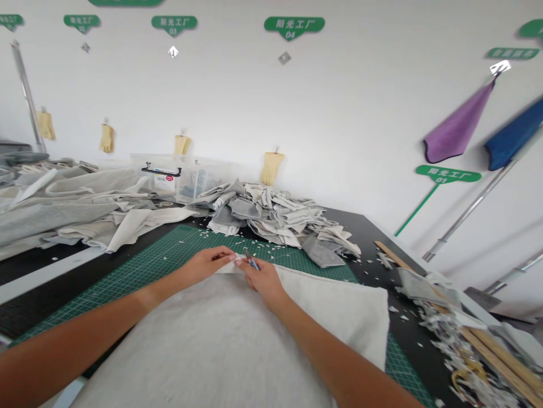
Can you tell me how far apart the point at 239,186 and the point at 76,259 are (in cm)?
59.0

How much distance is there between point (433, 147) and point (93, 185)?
1.732 meters

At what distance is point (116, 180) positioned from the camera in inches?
25.38

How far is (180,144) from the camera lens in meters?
1.265

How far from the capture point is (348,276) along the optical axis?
0.563 metres

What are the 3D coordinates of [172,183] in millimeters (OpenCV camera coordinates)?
(-484, -133, 782)

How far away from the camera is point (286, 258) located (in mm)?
572

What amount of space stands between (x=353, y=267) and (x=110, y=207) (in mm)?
821

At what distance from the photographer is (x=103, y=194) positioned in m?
0.534

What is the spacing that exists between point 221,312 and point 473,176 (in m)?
1.667

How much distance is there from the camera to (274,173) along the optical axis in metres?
1.290

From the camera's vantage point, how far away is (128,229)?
46.8cm

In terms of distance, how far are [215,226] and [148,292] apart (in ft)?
1.254

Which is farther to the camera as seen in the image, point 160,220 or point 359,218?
point 359,218

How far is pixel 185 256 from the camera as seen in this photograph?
1.527 ft

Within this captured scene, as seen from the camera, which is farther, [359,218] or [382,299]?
[359,218]

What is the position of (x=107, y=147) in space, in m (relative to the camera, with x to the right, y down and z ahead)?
(-1.601, -0.729, 1.465)

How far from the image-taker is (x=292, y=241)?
0.663m

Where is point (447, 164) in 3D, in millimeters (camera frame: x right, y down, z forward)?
(1038, -312, 1204)

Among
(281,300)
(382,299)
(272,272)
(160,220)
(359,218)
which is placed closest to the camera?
(281,300)

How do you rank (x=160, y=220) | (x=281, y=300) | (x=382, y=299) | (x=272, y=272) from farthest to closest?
(x=160, y=220), (x=382, y=299), (x=272, y=272), (x=281, y=300)

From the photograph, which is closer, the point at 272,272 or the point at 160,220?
the point at 272,272

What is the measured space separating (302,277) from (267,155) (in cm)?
107.8
